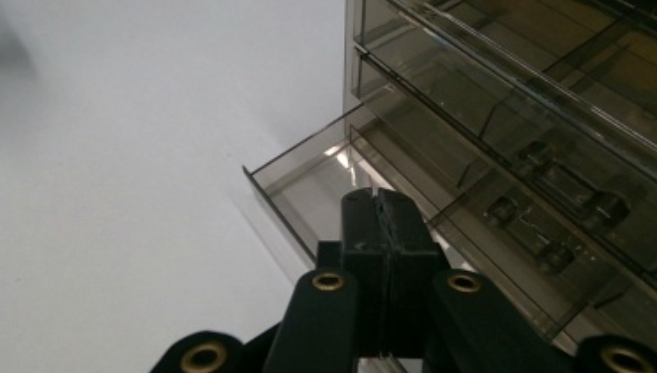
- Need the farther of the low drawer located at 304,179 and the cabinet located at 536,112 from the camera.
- the low drawer
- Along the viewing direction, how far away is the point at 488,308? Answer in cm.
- ~6.3 cm
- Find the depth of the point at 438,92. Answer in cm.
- ~15.6 cm
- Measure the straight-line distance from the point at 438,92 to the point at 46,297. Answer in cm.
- ~21.3 cm
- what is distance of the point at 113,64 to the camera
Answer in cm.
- ~28.7 cm
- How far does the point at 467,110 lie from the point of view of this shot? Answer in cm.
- ~14.8 cm
